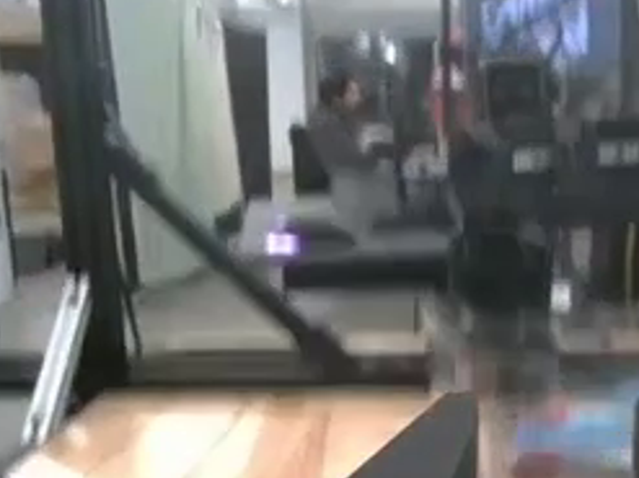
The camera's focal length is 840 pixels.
> How far apart are point (311,42) and point (404,461) in real space, point to point in mm?
approximately 4695 millimetres
> Please determine whether point (37,427) is closer to the camera than point (412,37). True or false?
true
> i need the depth for point (404,461)
(in mm)
approximately 82 millimetres
> Which is nearest the camera out of point (410,251) and point (298,145)?
point (410,251)
> what is distance between point (37,427) and point (412,37)
(in mm)
approximately 4031 millimetres
> Is the gap between the camera and point (311,42) smaller than 9000 millimetres? True or false?
true
